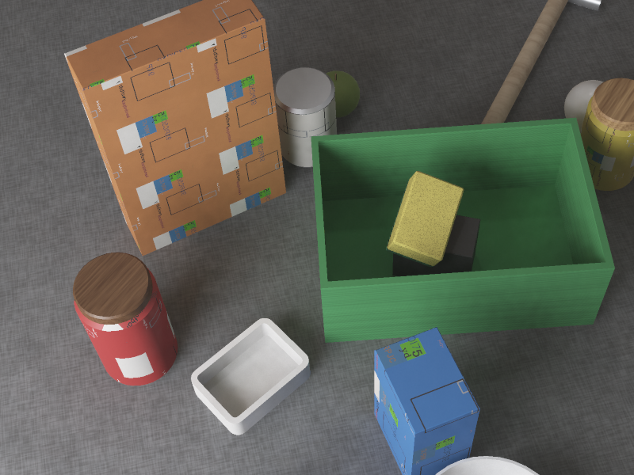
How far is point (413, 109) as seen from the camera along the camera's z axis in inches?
51.08

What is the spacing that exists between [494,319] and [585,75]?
41.0cm

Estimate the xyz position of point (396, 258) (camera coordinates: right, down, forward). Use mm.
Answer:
(90, 24, 1124)

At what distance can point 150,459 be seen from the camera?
1.05 meters

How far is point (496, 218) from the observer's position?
3.916ft

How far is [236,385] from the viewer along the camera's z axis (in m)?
1.09

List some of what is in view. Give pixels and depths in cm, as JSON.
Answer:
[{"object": "sponge", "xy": [425, 219], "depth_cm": 107.1}]

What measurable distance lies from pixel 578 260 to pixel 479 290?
0.518 ft

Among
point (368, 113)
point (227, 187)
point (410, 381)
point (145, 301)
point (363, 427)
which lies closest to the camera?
point (410, 381)

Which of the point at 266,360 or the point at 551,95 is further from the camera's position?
the point at 551,95

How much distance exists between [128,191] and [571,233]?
50.6 cm

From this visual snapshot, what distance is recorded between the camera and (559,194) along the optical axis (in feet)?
3.92

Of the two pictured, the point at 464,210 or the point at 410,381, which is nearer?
the point at 410,381

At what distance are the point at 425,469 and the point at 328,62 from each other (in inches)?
23.62

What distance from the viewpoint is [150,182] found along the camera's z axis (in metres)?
1.09

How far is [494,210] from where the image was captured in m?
1.20

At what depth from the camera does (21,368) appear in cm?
111.6

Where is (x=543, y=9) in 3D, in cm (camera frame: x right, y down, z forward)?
(30.9, -31.1, 135.9)
